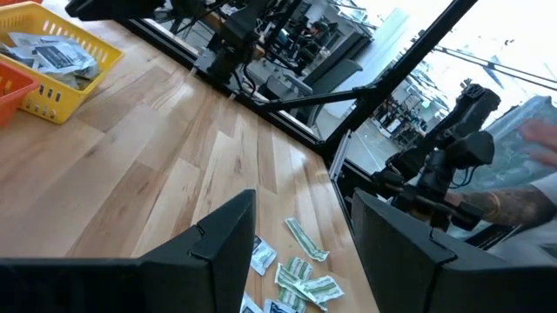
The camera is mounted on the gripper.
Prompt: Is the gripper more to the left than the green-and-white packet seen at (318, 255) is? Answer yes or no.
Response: yes

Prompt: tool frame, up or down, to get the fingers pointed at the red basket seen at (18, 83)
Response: up

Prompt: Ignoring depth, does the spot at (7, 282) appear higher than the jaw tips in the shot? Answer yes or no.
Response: no

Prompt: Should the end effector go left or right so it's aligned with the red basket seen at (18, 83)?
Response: left

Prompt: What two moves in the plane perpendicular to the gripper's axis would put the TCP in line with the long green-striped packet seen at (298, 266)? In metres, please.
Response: right 0.015 metres, then down 0.214 metres

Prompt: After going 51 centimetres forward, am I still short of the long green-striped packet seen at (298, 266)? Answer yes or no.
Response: no

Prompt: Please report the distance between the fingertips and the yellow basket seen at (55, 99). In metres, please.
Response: approx. 0.310 metres

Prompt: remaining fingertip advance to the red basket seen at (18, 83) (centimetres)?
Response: approx. 16.2 centimetres

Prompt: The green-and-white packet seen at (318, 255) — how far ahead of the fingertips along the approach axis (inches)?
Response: approx. 10.4 inches

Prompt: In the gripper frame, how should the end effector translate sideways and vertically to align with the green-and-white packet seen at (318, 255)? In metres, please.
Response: right 0.048 metres, then down 0.235 metres

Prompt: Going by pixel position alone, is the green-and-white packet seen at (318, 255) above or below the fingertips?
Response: below

